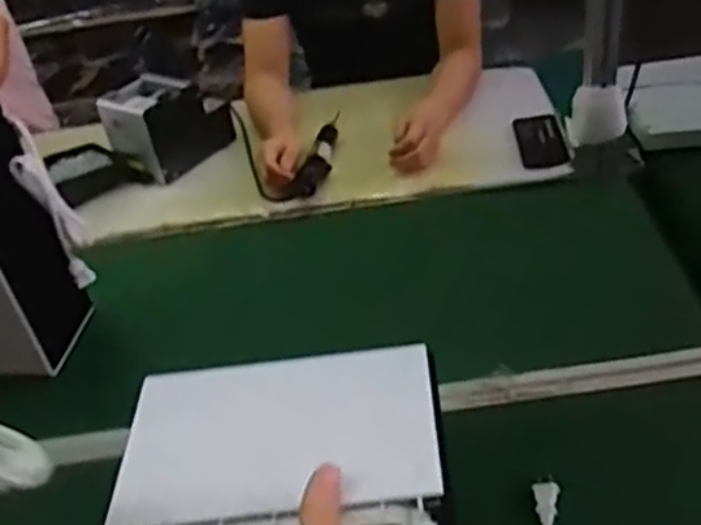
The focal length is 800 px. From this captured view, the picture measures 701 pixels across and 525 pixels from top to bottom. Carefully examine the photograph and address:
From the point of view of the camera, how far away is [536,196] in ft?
3.71

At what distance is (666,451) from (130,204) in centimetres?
92.8

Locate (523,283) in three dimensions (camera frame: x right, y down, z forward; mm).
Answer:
(236, 29, 1080)

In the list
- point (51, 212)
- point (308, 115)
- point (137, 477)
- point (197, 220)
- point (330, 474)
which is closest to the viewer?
point (330, 474)

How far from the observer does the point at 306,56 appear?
1894 millimetres

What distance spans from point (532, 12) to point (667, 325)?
6.245ft

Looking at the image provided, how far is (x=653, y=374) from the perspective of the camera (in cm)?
92.8

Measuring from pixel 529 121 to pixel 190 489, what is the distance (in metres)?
1.04

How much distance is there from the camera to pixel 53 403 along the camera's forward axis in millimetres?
1133

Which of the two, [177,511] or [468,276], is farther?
[468,276]

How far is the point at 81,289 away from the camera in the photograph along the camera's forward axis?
1.11 metres

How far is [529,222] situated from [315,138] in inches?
18.81

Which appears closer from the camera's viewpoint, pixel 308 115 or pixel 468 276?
pixel 468 276

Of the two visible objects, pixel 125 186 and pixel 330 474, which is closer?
pixel 330 474

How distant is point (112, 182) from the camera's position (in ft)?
4.63

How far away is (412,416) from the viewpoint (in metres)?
0.51

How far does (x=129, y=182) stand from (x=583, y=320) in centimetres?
82.4

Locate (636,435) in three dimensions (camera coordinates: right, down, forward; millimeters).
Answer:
(339, 206, 931)

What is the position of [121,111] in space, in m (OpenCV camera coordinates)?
(-0.393, -0.261, 1.392)

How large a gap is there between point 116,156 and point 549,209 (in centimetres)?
79.2

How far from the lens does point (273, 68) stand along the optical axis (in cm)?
156.1

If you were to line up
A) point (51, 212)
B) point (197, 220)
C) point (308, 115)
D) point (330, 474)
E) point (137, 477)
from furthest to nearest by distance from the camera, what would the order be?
point (308, 115) > point (197, 220) > point (51, 212) > point (137, 477) > point (330, 474)

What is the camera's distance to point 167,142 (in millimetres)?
1414
